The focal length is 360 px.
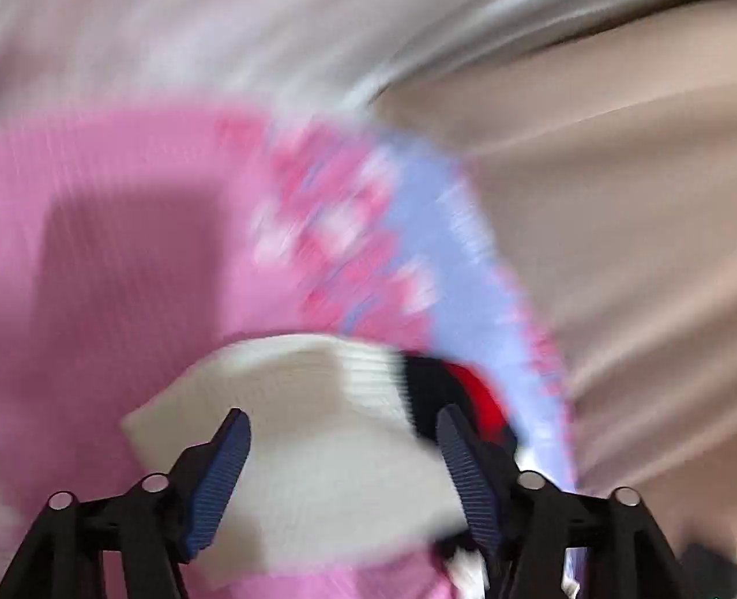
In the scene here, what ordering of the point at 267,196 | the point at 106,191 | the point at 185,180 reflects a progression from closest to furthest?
1. the point at 106,191
2. the point at 185,180
3. the point at 267,196

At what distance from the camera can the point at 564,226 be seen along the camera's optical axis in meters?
0.36

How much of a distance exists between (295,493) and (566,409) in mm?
493

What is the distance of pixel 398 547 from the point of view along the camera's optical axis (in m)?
0.17

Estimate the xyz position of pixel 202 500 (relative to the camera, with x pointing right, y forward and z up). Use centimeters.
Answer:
(-3.9, 6.7, -4.7)

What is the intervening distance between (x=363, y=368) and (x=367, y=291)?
0.05 m

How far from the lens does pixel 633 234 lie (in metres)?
0.31

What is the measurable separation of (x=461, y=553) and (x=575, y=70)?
383 millimetres

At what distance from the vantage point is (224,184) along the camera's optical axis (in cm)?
16.0

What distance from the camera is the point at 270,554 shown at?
12.2 centimetres

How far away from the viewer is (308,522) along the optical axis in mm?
140

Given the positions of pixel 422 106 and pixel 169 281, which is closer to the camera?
pixel 169 281

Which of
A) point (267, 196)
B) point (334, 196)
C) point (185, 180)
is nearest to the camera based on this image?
point (185, 180)

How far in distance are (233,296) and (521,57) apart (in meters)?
0.27

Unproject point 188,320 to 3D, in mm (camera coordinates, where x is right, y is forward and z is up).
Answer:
(-73, 131, -8)

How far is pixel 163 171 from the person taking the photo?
0.14 metres

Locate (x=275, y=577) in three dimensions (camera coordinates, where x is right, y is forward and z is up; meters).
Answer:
(-0.040, 0.120, -0.126)

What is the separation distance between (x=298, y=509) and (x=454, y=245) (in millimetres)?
238

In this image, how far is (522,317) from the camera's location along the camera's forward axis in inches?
15.86

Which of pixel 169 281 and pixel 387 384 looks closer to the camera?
pixel 169 281

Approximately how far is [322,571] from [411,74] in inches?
13.90

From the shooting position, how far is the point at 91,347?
10.0 centimetres

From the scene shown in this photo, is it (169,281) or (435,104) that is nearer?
(169,281)
